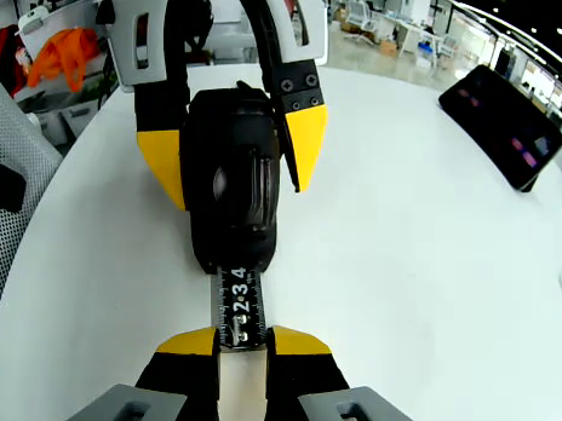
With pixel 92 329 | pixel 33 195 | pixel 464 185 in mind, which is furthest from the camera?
pixel 464 185

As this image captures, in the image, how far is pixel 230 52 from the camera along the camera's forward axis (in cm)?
98.1

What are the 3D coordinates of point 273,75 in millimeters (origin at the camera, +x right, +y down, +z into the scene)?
(-2, -62, 106)

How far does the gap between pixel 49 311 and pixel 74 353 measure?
0.125 feet

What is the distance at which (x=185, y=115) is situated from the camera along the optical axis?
4.51 inches

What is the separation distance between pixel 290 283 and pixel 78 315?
5.42 inches

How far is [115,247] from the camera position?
151 millimetres

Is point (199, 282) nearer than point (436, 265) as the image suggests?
Yes

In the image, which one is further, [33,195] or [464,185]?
[464,185]

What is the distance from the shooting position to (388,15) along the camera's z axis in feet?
10.593

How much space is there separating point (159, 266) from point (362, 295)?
13.0cm

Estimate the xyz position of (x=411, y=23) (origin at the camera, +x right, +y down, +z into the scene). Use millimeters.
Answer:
(2415, -3146, 3153)

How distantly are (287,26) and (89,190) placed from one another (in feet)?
0.674

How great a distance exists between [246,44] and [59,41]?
74.3cm

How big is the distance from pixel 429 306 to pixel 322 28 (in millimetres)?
178

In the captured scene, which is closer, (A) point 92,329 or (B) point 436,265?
(A) point 92,329

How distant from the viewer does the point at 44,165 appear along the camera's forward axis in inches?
7.20

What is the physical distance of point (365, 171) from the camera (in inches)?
8.91

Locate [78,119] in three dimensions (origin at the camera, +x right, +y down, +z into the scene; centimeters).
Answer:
(-108.3, -49.9, 100.5)

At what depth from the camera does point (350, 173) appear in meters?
0.222

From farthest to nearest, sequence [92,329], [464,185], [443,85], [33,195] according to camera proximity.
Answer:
[443,85]
[464,185]
[33,195]
[92,329]

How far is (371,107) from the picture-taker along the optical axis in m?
0.319

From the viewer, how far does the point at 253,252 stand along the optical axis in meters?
0.134
